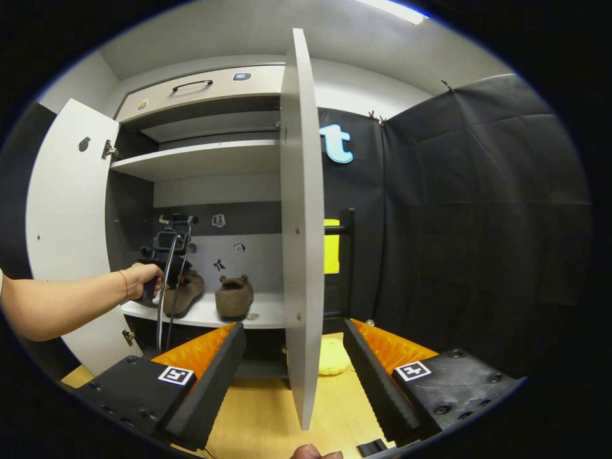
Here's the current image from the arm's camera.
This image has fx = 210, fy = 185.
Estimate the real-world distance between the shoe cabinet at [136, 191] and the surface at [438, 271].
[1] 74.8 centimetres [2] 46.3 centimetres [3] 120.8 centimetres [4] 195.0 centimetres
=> 3
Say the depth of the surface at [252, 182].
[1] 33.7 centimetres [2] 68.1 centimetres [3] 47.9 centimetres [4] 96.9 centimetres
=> 2
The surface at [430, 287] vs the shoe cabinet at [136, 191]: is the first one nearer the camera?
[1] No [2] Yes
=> 1
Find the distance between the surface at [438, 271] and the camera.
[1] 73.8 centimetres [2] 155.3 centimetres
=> 1
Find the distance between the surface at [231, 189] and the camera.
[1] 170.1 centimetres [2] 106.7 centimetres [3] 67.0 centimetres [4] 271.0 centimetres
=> 3
